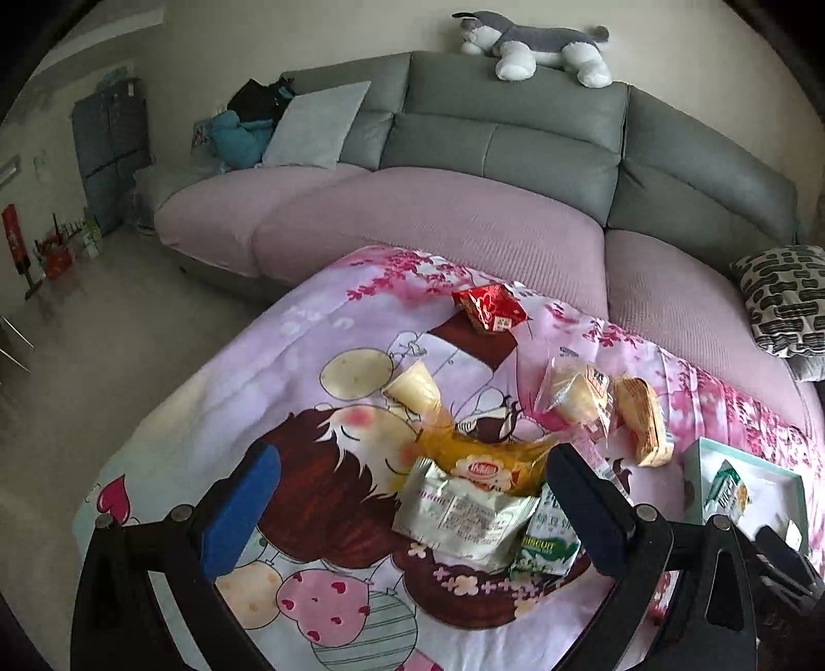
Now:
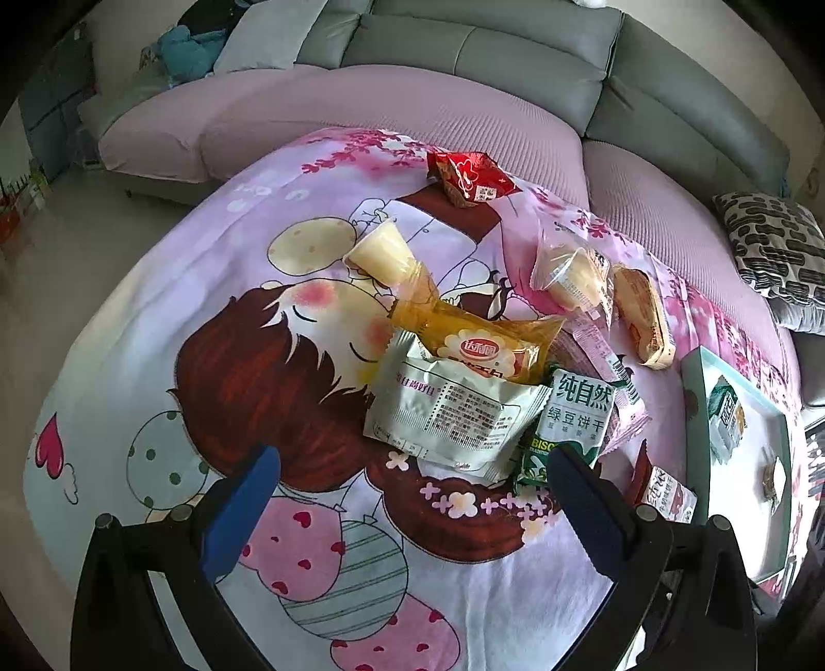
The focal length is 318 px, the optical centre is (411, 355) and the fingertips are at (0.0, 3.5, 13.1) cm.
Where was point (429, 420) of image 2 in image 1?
[441, 522]
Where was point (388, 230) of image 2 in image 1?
[418, 370]
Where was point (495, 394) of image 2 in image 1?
[492, 504]
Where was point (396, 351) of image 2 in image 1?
[417, 472]
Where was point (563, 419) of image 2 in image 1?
[549, 522]
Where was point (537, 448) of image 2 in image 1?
[527, 544]
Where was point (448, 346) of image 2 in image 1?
[458, 468]
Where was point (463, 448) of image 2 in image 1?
[467, 543]
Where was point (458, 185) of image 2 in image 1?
[479, 318]
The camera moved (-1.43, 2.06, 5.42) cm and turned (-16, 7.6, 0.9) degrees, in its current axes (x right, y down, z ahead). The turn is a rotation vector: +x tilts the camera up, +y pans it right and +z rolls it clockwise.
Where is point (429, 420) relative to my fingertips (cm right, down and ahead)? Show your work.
In image 1: (441, 522)
Lens distortion: too large to triangulate
Depth ≈ 15.1 cm
Right of the camera = (x - centre x) × depth / focal length = (429 - 411) × 15.1 / 318 = 0.9 cm
Down from the camera = (y - centre y) × depth / focal length = (420 - 355) × 15.1 / 318 = 3.1 cm
Offset = (right, down, depth) - fingertips = (0.9, 3.1, 15.1) - (0.0, 3.5, 13.1) = (0.9, -0.4, 2.0) cm
Between the fingers? no
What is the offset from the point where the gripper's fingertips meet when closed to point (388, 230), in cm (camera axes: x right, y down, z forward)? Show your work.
In image 1: (418, 370)
Lens distortion: too large to triangulate
Depth ≈ 18.7 cm
Right of the camera ≈ -1.4 cm
Down from the camera ≈ -7.8 cm
Offset = (right, down, depth) - fingertips = (-1.4, -7.8, 18.7) - (0.0, 3.5, 13.1) = (-1.4, -11.3, 5.6) cm
Between the fingers? no
